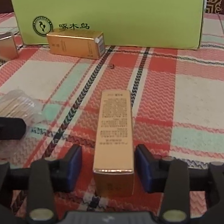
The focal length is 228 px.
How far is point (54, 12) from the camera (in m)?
0.30
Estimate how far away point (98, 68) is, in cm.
26.8
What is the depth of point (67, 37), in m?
0.29
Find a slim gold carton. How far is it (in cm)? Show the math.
Position in the image: (115, 129)
Opposite edges: (95, 143), (133, 143)
Size in the image = 133 - 95 = 38 px
Actual size ≈ 2.1 cm
Depth = focal length × actual size / size in the image = 228 × 2.1 / 38 = 12.6 cm
